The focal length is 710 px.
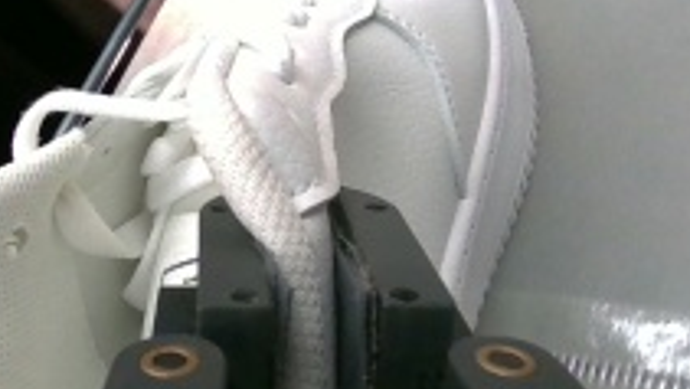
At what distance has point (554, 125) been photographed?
205 millimetres

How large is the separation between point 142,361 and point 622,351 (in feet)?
0.390

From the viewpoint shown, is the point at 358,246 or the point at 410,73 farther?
the point at 410,73

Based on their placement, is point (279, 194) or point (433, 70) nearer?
point (279, 194)

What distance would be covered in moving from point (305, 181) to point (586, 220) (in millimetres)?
100

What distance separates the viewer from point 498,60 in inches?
7.00

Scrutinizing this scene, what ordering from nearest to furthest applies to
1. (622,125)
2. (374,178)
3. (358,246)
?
(358,246), (374,178), (622,125)

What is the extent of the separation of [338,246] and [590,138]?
12.2 cm

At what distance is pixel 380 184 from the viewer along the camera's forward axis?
15.0 cm

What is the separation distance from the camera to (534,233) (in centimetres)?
18.7

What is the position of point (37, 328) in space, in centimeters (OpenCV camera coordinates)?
(-5.6, 2.4, 12.2)

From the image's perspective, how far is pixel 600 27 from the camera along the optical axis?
0.215 m

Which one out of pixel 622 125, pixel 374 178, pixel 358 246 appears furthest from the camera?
pixel 622 125

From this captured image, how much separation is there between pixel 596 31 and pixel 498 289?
0.084 metres

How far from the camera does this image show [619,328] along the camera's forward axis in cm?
16.1

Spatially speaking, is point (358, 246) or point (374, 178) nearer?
point (358, 246)

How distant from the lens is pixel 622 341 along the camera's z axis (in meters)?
0.159

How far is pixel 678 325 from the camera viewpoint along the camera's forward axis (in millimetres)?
156

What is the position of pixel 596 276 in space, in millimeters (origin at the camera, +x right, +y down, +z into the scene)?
(56, 19, 171)

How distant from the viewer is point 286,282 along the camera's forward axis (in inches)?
3.59

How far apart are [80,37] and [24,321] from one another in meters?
1.352

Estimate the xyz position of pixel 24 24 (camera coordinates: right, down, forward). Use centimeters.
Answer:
(-59.3, -31.7, 124.8)

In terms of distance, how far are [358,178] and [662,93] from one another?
0.297 ft
